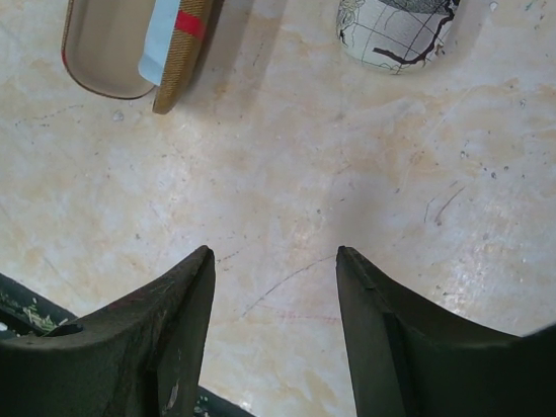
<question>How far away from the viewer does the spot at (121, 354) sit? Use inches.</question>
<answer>approximately 2.5 in</answer>
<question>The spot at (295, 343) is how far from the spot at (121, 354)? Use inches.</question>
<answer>approximately 8.8 in</answer>
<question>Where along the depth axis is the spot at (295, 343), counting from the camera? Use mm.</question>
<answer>approximately 271 mm</answer>
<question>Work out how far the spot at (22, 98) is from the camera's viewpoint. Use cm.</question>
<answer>approximately 31.4 cm</answer>
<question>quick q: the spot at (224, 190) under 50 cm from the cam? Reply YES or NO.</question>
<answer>YES</answer>
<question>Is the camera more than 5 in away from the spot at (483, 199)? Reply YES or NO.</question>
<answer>YES</answer>
